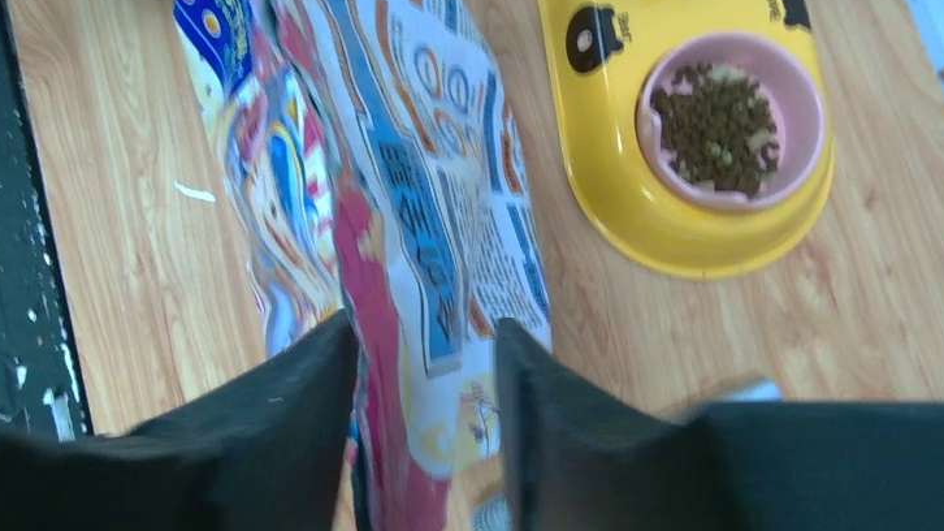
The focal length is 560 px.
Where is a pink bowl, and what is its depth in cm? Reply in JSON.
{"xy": [741, 50], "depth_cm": 39.9}
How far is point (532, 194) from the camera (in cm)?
43.0
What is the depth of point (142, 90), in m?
0.44
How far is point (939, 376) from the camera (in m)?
0.42
